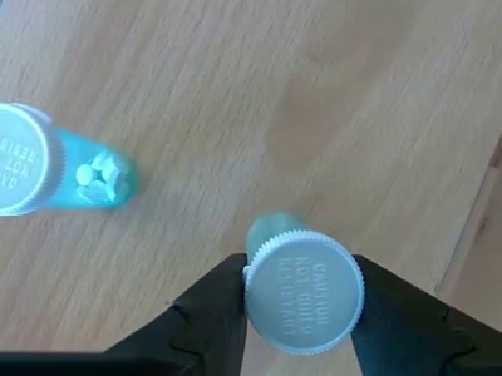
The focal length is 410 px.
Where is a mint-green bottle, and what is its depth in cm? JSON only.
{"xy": [300, 287], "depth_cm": 8.9}
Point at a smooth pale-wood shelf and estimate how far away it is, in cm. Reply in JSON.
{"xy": [276, 100], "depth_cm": 14.9}
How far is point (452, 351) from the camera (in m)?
0.060
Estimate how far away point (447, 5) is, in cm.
14.5
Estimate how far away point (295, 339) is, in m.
0.089
